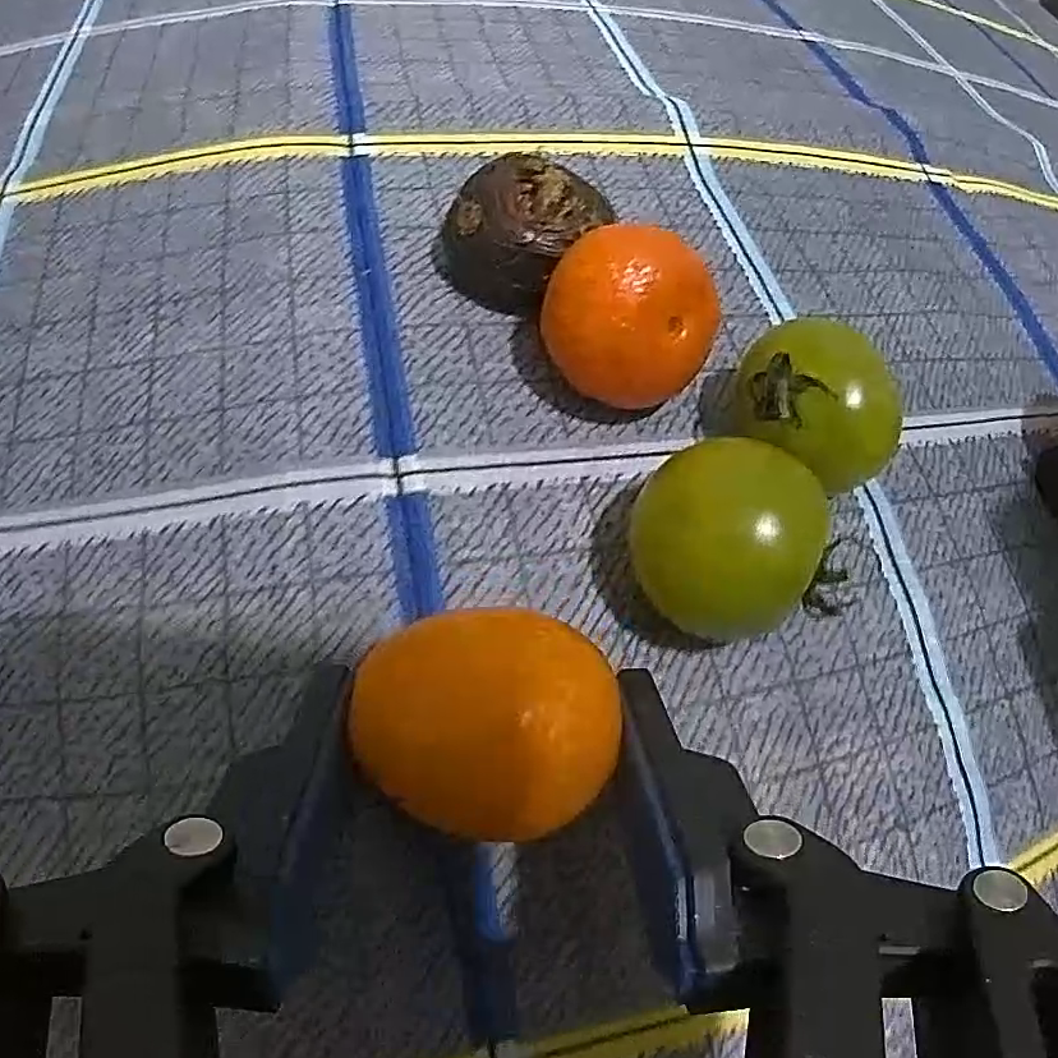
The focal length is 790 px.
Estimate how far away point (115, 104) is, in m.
0.211
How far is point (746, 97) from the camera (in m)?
0.250
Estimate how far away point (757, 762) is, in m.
0.129
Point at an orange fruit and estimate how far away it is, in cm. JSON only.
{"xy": [486, 722], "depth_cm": 9.5}
